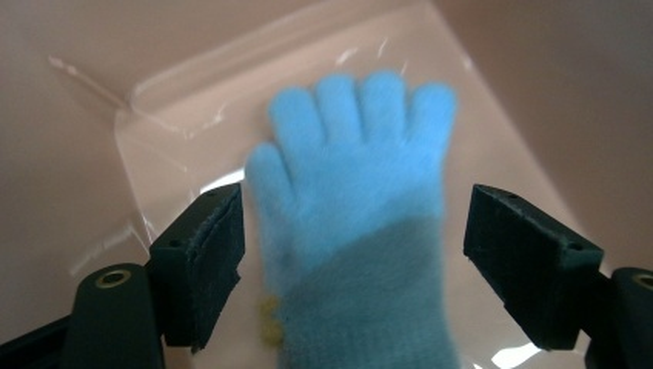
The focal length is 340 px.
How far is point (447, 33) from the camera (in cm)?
17.1
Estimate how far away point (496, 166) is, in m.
0.156
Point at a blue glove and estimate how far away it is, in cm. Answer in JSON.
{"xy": [350, 214], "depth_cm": 12.7}
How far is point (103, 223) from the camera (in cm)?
14.0
